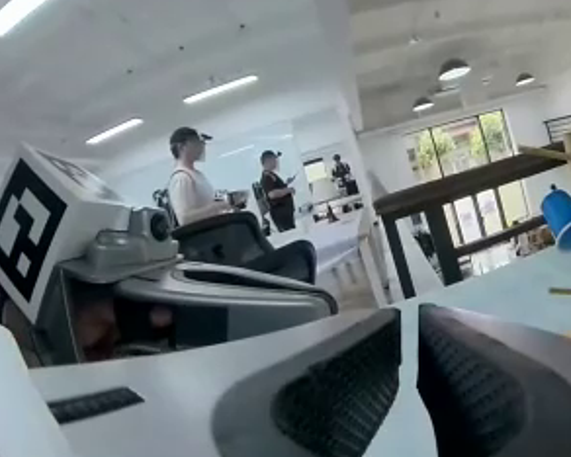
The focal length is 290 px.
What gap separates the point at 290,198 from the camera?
3.869m

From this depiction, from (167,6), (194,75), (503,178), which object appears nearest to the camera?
(503,178)

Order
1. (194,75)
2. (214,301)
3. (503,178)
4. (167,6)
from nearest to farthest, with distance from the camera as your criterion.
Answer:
1. (214,301)
2. (503,178)
3. (167,6)
4. (194,75)

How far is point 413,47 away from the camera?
188.90 inches

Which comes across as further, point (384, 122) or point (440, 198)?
point (384, 122)

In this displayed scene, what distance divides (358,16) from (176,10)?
271.5cm

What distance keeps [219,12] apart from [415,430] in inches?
189.02

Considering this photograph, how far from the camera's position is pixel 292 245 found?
33.25 inches

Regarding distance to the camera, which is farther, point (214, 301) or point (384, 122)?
point (384, 122)

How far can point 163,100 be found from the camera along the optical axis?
18.916 ft

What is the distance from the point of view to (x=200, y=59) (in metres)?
4.895

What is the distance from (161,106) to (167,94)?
1.022 feet

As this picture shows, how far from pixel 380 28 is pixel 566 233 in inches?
209.52

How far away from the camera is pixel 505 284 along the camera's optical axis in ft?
1.907

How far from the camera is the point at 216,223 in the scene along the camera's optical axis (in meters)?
0.768

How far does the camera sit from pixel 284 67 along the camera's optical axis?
196.07 inches

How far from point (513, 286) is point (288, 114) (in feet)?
17.988

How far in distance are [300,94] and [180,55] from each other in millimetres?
2199

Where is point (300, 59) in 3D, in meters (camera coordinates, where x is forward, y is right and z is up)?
(4.860, 0.083, 2.966)

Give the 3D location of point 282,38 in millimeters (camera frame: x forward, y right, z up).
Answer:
(4452, -260, 3099)

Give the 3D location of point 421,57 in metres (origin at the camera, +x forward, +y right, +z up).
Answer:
(4.833, 2.528, 3.446)

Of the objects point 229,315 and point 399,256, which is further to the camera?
point 399,256

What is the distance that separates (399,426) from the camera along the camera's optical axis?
392 millimetres
